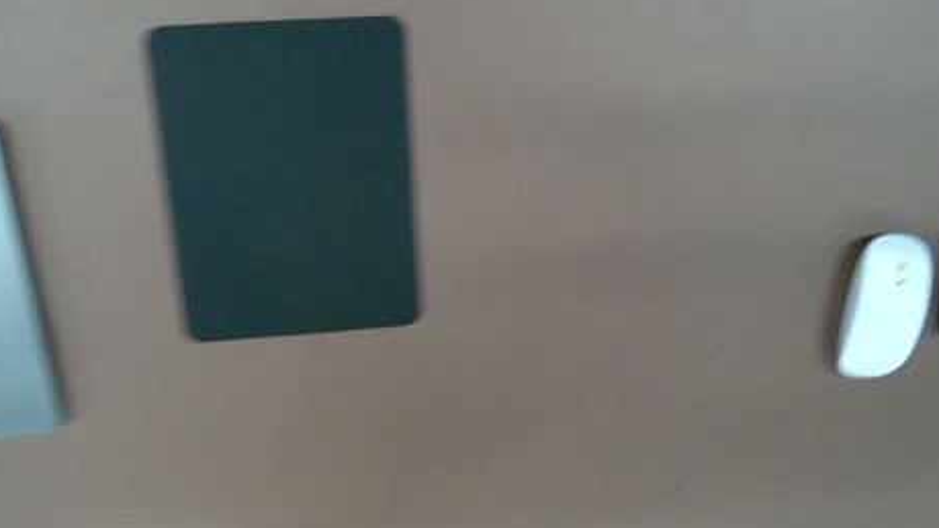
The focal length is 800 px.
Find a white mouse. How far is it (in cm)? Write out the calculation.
Location: (888, 299)
Opposite edges: (873, 378), (902, 233)
Apparent size = sqrt((902 - 873)^2 + (378 - 233)^2) = 148 px
Actual size: about 11.3 cm
Distance from the camera = focal length * actual size / apparent size = 800 * 11.3 / 148 = 61.1 cm
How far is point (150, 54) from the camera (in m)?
0.494
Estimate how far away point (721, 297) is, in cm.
59.2
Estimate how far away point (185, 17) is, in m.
0.492
